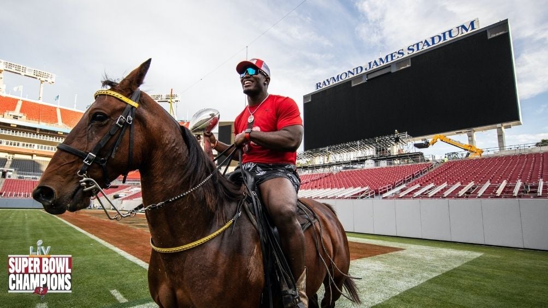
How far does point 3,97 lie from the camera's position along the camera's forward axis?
4875 centimetres

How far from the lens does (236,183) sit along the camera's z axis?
6.96ft

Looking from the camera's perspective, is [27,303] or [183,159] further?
[27,303]

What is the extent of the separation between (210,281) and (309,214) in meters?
1.26

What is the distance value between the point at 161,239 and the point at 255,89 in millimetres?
1315

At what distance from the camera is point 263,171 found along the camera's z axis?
6.84ft

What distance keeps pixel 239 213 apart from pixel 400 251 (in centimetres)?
808

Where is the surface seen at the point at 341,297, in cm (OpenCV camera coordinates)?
(108, 231, 422)

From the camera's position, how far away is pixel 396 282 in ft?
15.9

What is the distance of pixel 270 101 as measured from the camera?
2.17m

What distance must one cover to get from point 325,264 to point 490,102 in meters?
18.2

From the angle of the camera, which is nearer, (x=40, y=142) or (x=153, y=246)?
(x=153, y=246)

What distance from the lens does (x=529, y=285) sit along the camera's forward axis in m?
4.72

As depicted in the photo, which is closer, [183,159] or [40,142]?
[183,159]

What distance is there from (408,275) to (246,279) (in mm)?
4995

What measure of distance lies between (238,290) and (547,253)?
1083 centimetres

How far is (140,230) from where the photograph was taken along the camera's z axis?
12.2 m

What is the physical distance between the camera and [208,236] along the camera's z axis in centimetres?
159

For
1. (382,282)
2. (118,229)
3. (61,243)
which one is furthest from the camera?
(118,229)

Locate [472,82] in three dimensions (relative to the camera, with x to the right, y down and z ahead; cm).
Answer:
(1216, -437, 1609)

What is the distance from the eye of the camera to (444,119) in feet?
56.1

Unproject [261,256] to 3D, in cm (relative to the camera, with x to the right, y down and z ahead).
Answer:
(-9, 69, 177)

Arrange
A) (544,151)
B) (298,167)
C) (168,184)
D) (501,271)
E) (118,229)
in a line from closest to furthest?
(168,184)
(501,271)
(118,229)
(544,151)
(298,167)
